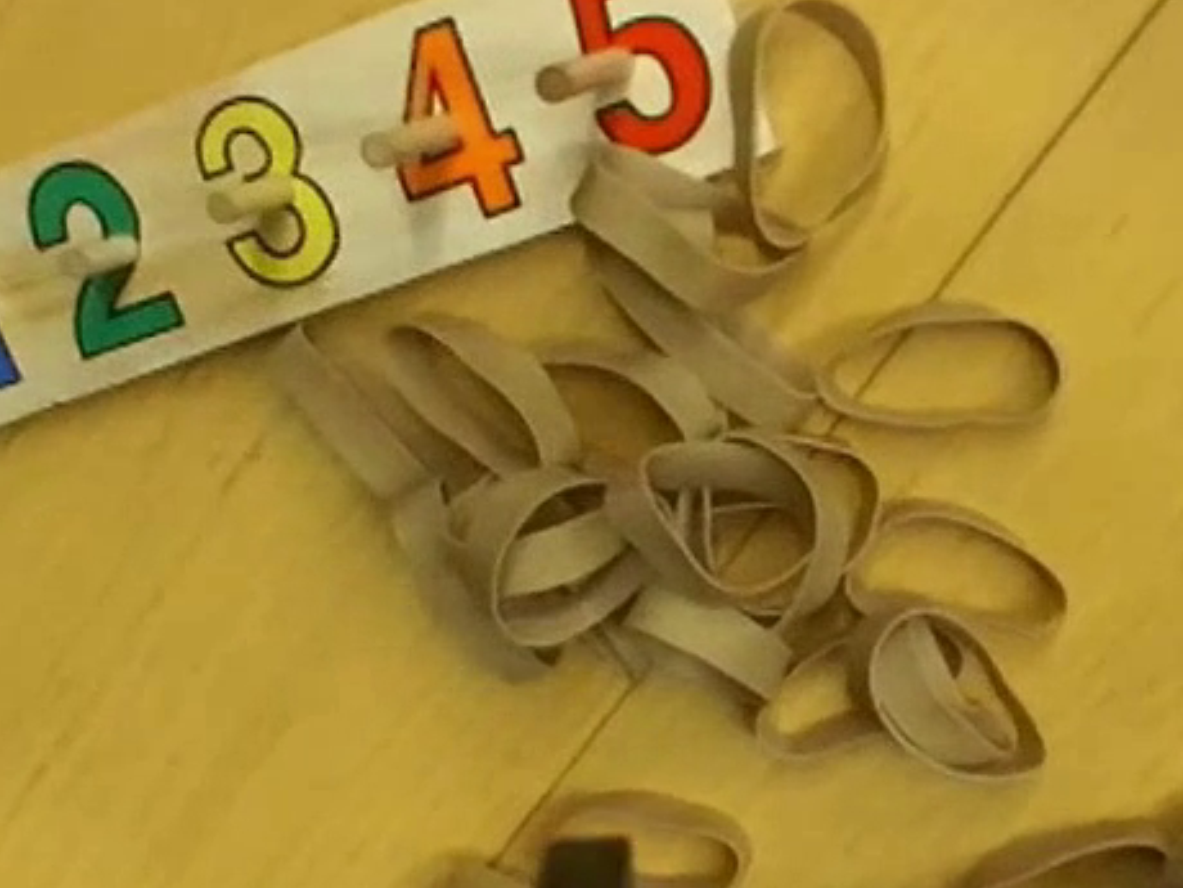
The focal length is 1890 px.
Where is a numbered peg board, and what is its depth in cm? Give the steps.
Location: (212, 222)
Edges: (267, 61), (358, 296)
Apparent size = √((358 - 267)² + (296 - 61)²) = 252 px
Physical size ≈ 5.2 cm
Depth = focal length × physical size / apparent size = 1890 × 5.2 / 252 = 39.0 cm
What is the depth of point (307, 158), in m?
0.41
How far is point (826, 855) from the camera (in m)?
0.46
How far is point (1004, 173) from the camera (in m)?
0.40
